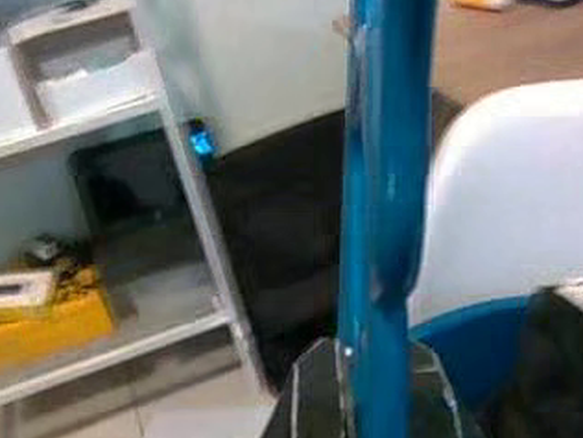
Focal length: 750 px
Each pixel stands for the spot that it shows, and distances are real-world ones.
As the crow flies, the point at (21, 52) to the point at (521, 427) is nine hundred fifty millimetres.
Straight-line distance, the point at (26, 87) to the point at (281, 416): one thousand one hundred forty-seven millimetres.
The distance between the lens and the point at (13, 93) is one thousand one hundred twenty-seven millimetres.
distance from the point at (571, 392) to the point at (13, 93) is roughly nine hundred twenty-five millimetres
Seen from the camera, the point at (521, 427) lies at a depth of four hundred eighty-four millimetres.
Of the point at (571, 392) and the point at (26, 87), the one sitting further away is the point at (26, 87).
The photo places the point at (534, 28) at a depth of nine hundred eight millimetres.
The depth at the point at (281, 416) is eighty-five millimetres.
